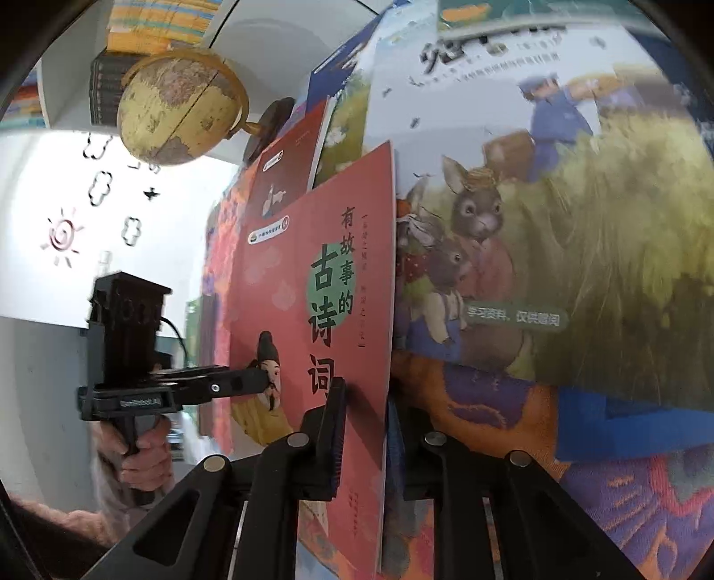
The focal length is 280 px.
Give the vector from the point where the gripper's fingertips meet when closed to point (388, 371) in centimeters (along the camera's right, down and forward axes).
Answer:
(1.1, -1.3, -1.4)

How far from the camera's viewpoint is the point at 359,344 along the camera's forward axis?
0.13m

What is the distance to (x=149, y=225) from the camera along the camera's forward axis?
124.3cm

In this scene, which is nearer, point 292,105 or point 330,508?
point 330,508

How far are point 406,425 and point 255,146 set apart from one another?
1.350ft

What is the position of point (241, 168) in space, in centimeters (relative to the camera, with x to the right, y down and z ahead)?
(-21.8, -27.1, 42.2)

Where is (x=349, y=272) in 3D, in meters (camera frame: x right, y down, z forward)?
(-0.006, -0.022, 0.139)

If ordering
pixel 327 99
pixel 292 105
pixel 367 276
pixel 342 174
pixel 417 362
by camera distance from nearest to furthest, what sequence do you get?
pixel 417 362 → pixel 367 276 → pixel 342 174 → pixel 327 99 → pixel 292 105

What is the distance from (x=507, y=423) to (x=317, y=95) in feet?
1.01

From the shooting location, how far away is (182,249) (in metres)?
1.39

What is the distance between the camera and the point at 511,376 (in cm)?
7.9

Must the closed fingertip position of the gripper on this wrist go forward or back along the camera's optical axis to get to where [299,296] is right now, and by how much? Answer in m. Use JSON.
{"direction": "forward", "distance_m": 0.041}

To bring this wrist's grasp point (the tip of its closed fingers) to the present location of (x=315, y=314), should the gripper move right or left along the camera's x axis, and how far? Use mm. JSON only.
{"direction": "left", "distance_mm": 27}

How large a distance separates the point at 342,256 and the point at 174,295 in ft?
5.40

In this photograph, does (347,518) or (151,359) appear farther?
(151,359)

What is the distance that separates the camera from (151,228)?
49.47 inches

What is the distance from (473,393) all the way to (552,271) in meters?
0.05

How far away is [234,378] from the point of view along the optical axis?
0.17 metres

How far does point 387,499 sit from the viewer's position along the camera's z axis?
0.11 meters

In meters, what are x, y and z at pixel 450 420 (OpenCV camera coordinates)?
(0.034, 0.039, 0.095)

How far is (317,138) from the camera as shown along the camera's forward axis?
18.5cm

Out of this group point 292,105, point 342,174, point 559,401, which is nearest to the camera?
point 559,401

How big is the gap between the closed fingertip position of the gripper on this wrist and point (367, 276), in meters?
0.06

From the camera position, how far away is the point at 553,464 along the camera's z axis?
0.06 meters

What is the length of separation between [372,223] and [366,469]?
120 mm

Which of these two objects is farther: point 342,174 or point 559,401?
point 342,174

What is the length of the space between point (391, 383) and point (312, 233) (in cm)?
10.5
